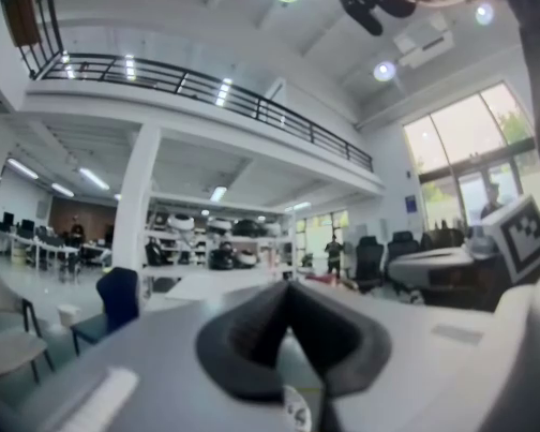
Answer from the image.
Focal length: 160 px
At what distance from the camera does the spot at x=429, y=265 appear? Tell me briefly.
=> I'd say 11 centimeters.
At what distance from the camera does the spot at x=149, y=256 appear? Tell me briefly.
=> I'd say 177 centimeters.
At what distance from the camera does the spot at x=204, y=135 appear? Tell me briefly.
=> I'd say 179 centimeters.
